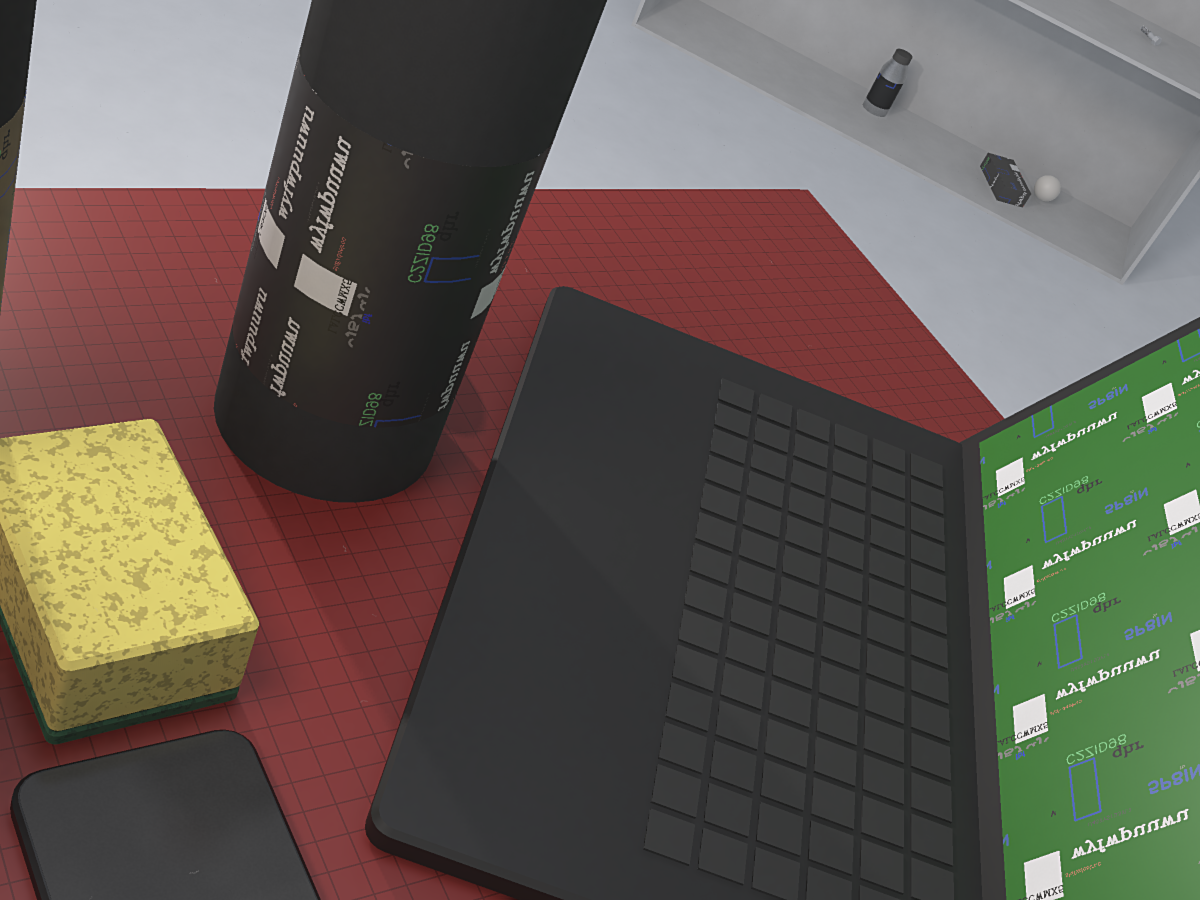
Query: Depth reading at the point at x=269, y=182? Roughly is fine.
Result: ~514 mm
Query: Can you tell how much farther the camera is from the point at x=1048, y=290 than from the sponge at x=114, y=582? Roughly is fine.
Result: ~1851 mm
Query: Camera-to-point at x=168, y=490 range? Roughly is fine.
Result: ~490 mm
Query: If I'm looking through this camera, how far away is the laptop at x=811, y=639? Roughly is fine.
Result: ~584 mm
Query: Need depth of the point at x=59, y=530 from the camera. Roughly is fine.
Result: ~464 mm
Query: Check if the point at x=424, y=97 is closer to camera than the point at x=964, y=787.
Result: Yes
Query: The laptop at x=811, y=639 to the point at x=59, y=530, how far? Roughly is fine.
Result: ~280 mm
